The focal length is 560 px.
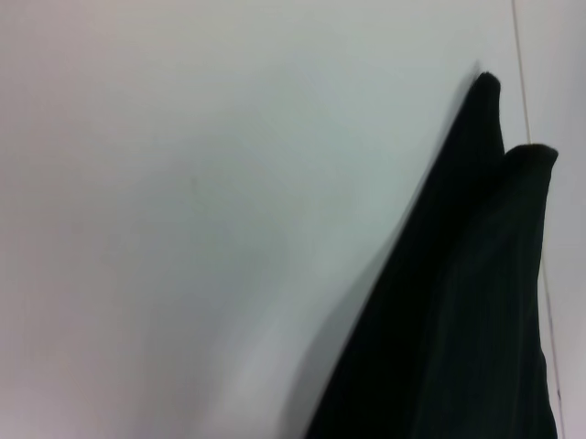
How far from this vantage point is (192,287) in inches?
5.40

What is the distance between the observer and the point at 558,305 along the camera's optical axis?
50.1 cm

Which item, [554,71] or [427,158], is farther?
[554,71]

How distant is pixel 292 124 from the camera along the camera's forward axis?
0.165m

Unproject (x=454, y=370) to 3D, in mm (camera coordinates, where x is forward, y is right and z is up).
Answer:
(226, 67, -60)

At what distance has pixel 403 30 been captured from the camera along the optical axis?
218 millimetres

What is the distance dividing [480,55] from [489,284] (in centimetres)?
12.1

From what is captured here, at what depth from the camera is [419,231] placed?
236 millimetres

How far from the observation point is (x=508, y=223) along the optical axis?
0.256 metres

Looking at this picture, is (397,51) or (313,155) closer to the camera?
(313,155)

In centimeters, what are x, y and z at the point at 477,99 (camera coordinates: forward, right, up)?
(27.5, 9.3, 6.1)

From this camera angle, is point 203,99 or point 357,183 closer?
point 203,99

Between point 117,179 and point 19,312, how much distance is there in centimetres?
3.2

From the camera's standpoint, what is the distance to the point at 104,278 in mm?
117

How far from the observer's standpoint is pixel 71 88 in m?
0.108

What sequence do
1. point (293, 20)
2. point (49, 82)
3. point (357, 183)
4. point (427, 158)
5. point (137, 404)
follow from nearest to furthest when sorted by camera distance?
point (49, 82), point (137, 404), point (293, 20), point (357, 183), point (427, 158)

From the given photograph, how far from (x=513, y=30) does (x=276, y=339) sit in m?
0.254

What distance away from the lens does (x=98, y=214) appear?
114 mm

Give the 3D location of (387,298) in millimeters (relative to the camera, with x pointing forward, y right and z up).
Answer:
(216, 39, -29)

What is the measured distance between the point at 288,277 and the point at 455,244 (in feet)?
0.318

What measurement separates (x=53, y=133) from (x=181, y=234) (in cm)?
3.8

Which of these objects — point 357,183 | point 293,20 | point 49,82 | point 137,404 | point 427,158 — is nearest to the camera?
point 49,82
